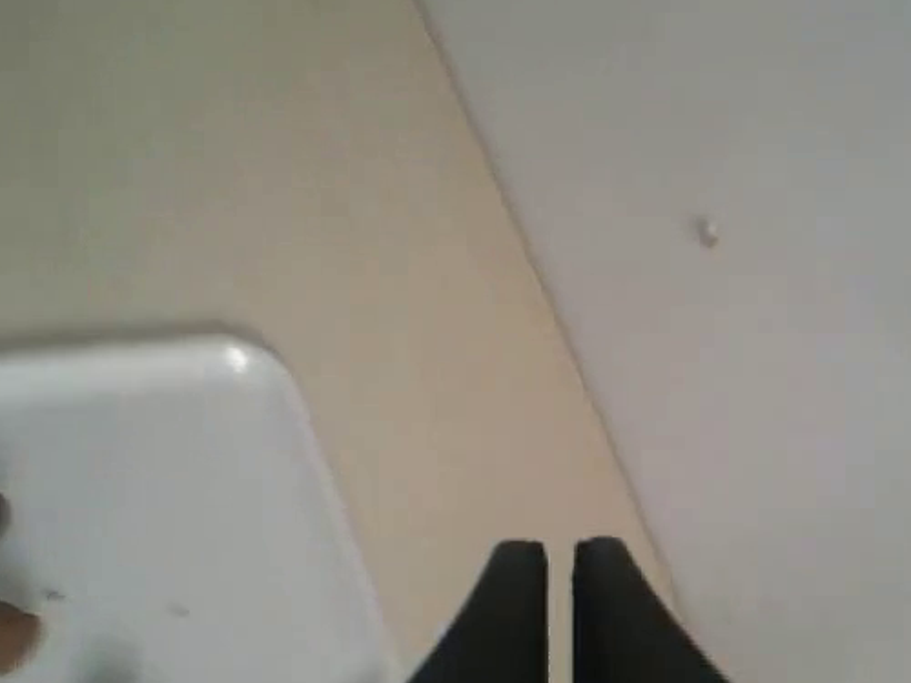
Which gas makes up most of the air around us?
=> Nitrogen
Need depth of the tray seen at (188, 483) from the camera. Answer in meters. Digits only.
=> 0.375
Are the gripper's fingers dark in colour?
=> Yes, they are.
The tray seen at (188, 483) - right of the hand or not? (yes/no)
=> no
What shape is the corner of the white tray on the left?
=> Rounded
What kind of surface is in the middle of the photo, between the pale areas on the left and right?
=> It is a plain, smooth, beige surface.
